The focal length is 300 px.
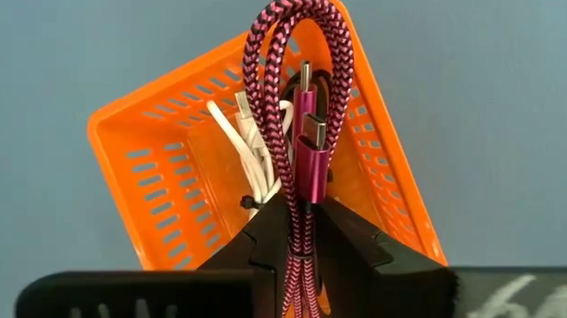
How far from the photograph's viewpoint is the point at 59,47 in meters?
0.19

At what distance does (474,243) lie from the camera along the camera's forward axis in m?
0.16

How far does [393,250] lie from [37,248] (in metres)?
0.25

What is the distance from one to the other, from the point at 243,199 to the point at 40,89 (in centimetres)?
15.8

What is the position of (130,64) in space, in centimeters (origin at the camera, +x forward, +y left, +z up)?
(18.0, 9.3, 5.8)

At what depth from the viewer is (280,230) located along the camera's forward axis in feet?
0.25

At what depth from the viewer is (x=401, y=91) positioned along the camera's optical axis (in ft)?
0.50

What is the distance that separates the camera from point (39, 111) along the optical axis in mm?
197

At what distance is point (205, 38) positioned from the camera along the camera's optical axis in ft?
0.55

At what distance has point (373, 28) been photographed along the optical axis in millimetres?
152

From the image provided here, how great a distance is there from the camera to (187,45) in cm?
17.1

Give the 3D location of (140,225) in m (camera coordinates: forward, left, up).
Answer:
(0.130, 0.063, -0.029)

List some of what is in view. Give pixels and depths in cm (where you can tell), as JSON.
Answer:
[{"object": "pink-red braided cable", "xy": [297, 96]}, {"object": "orange tray", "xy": [135, 146], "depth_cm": 14.1}, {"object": "white cable", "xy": [252, 146]}]

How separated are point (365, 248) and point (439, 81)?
11.6 centimetres

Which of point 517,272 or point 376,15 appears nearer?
point 517,272

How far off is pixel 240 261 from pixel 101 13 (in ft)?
0.63

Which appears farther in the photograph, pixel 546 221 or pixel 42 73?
pixel 42 73

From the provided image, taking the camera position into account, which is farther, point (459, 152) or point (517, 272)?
point (459, 152)
